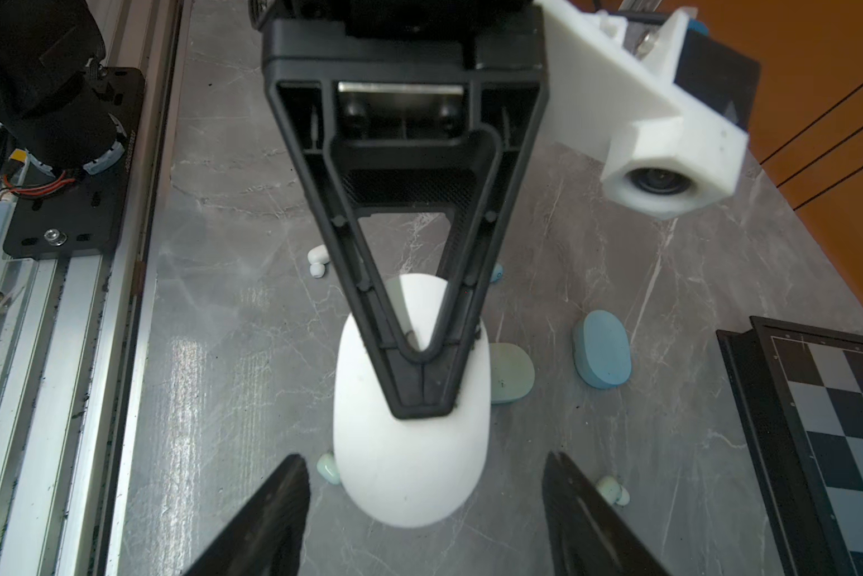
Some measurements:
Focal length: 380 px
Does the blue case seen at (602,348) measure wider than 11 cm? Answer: No
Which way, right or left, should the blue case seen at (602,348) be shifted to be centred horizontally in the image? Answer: Left
